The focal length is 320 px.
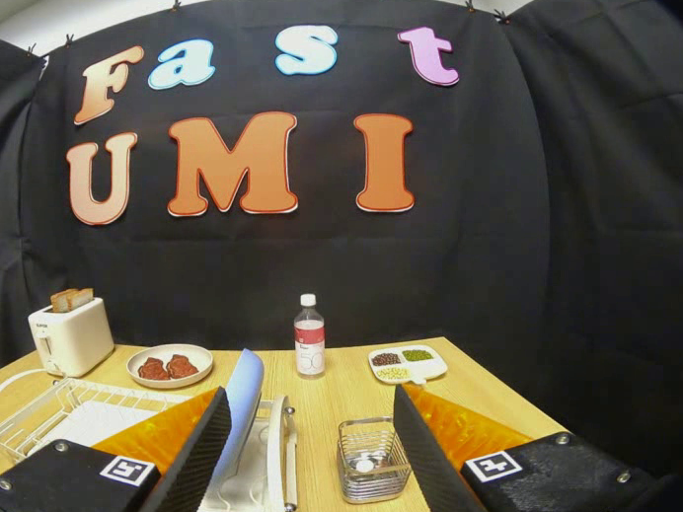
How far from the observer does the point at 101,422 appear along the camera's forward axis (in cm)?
33.6

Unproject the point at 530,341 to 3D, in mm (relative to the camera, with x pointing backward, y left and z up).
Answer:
(-831, -581, -292)

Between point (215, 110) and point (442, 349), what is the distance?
36.76 inches

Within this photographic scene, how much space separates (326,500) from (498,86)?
116.8 cm

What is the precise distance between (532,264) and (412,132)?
544mm

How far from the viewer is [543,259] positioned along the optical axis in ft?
2.667

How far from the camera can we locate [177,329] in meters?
0.804

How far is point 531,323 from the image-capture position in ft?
2.720

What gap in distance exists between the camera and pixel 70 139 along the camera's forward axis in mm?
704

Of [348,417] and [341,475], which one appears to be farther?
[348,417]

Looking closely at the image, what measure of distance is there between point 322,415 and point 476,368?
36.5 cm

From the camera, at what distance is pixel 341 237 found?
82.4cm

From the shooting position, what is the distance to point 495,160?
819mm

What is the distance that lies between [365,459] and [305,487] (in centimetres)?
8.6

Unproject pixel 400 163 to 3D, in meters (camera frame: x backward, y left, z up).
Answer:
(-0.819, -0.160, 0.281)

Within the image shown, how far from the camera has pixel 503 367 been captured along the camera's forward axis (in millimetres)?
854

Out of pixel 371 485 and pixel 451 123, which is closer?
pixel 371 485

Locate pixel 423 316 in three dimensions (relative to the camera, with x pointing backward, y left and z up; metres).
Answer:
(-0.870, -0.232, -0.191)

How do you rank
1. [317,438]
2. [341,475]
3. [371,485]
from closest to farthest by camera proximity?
[371,485] → [341,475] → [317,438]

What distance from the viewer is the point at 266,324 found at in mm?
827

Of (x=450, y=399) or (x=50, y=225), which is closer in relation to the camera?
(x=450, y=399)

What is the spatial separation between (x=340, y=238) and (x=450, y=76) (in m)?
0.671

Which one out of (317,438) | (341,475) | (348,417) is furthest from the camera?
(348,417)
